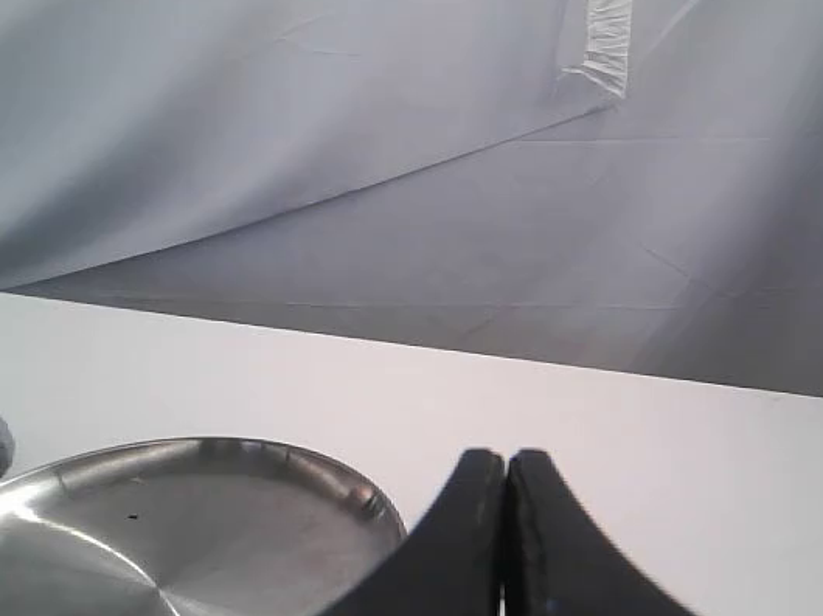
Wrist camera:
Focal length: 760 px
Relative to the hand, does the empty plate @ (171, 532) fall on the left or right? Left
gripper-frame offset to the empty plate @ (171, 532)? 18.7 centimeters left; 19.5 centimeters down; 28.2 centimeters forward
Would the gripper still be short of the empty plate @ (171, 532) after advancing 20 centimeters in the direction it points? Yep
